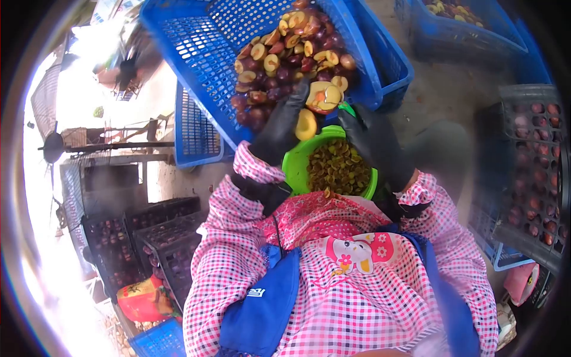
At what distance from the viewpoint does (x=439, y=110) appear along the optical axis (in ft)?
1.57

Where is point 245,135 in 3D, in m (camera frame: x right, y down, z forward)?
(-0.133, -0.130, 0.478)

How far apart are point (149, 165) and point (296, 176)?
1767 mm

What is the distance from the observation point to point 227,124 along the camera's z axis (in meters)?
0.46

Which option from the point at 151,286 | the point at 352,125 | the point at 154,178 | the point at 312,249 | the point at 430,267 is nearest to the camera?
the point at 430,267

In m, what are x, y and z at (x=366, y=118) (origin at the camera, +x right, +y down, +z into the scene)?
(0.108, -0.097, 0.247)

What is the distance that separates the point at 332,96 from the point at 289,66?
0.30 meters

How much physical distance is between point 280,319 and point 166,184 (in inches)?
62.29

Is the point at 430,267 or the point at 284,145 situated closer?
the point at 430,267

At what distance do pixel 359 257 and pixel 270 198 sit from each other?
7.56 inches

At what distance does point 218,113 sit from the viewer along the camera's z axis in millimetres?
438

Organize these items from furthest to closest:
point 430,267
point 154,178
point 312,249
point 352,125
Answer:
point 154,178
point 312,249
point 352,125
point 430,267

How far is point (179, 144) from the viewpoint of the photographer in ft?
2.35

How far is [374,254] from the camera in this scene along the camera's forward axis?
0.27 meters

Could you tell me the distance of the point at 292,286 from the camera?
20.6 centimetres

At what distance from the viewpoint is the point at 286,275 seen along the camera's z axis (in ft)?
0.76

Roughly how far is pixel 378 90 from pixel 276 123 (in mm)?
201

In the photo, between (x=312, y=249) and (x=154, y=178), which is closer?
(x=312, y=249)

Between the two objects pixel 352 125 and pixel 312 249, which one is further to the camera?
pixel 312 249

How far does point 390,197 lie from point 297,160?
359 millimetres

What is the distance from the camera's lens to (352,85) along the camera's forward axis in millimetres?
394

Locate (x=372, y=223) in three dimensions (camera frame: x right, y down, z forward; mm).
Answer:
(159, 81, 338)

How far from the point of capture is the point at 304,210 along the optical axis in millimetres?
491
